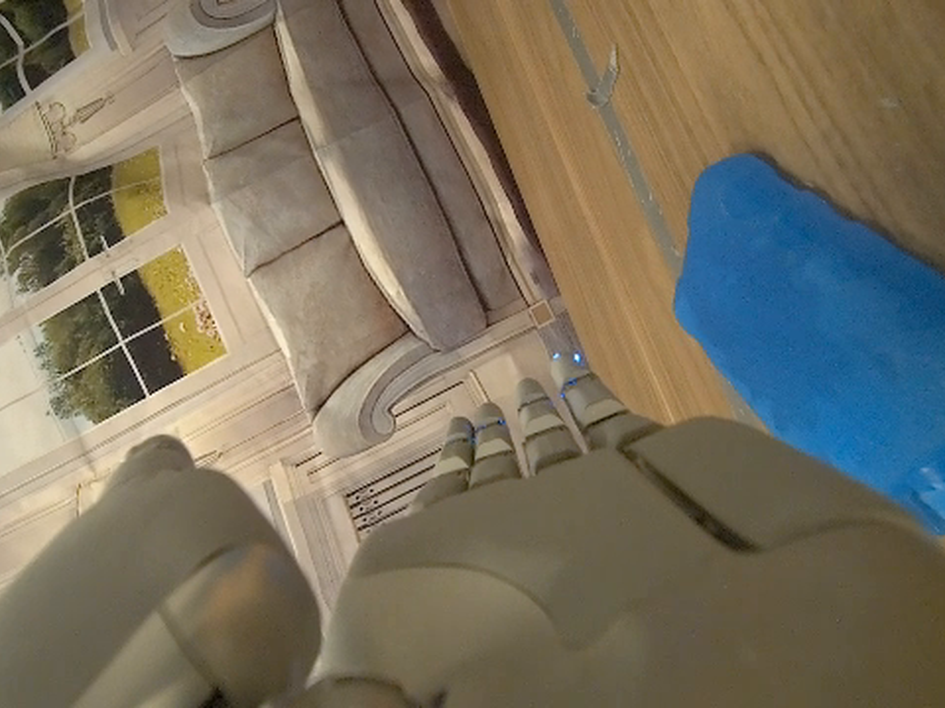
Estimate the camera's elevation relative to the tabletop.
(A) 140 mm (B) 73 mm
(A)

